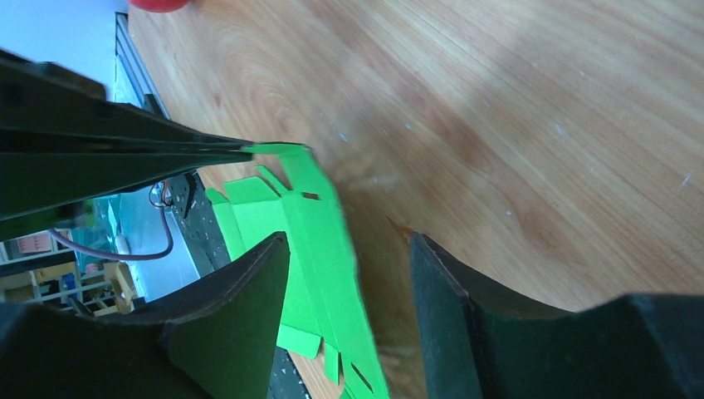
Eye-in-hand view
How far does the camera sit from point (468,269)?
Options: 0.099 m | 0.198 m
0.099 m
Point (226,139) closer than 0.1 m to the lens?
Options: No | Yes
No
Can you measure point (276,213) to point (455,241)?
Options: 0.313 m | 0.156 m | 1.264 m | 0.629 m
0.156 m
